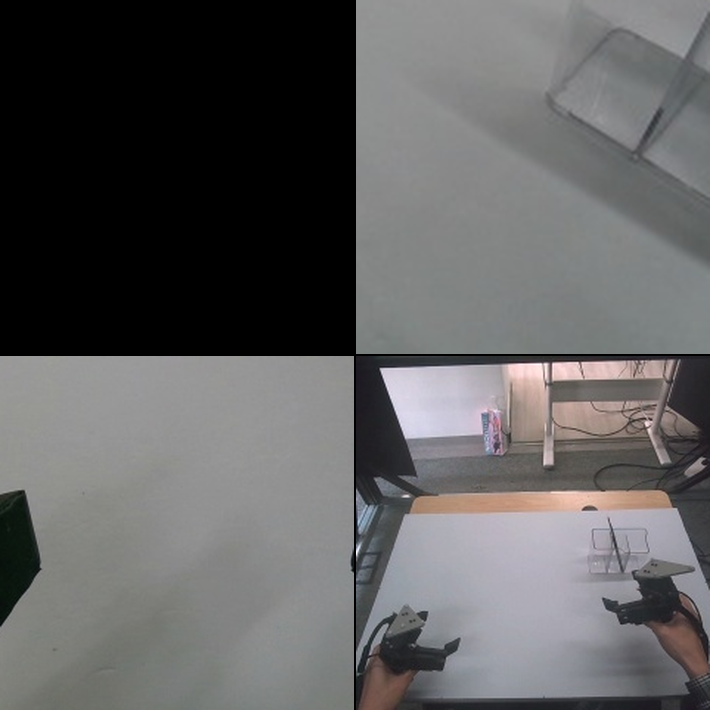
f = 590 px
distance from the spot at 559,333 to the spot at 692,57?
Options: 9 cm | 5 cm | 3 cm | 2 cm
9 cm

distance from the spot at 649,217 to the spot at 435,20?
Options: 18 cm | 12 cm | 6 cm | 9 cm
12 cm

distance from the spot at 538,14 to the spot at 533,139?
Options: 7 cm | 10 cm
7 cm

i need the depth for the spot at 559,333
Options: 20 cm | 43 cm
20 cm

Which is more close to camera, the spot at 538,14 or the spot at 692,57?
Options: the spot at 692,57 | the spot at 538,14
the spot at 692,57

